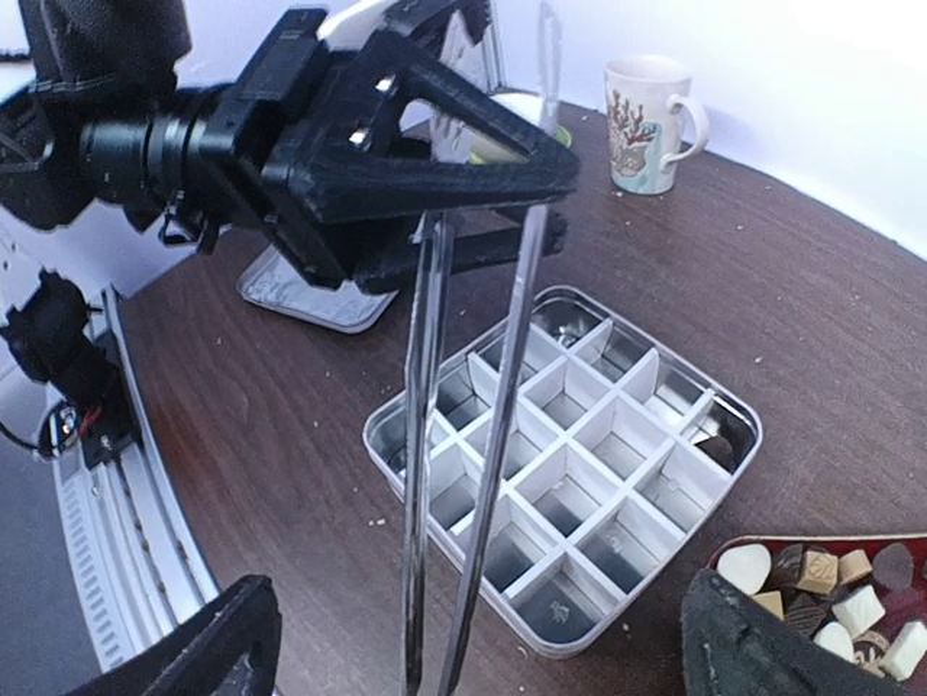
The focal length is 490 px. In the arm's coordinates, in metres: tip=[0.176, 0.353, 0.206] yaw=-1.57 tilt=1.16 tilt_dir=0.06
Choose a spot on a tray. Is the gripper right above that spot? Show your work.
Tray: at (610, 486)
Where the gripper would land: (533, 673)
Error right in the picture ≈ 0.052 m
Error up in the picture ≈ 0.094 m
Picture right, in the arm's axes = (cos(yaw), sin(yaw)) = (cos(-1.57), sin(-1.57)) = (0.001, -1.000)
Picture up, in the arm's axes = (-sin(yaw), cos(yaw)) = (1.000, 0.001)
Move = error right × picture right + error up × picture up = 0.052 × (0.001, -1.000) + 0.094 × (1.000, 0.001) = (0.094, -0.052) m
Goal = tip + move = (0.176, 0.353) + (0.094, -0.052) = (0.270, 0.301) m
Distance to move = √(0.094² + (-0.052)²) = 0.107 m
Lined up (within 0.02 m)? 0.107 ≥ 0.02, so no
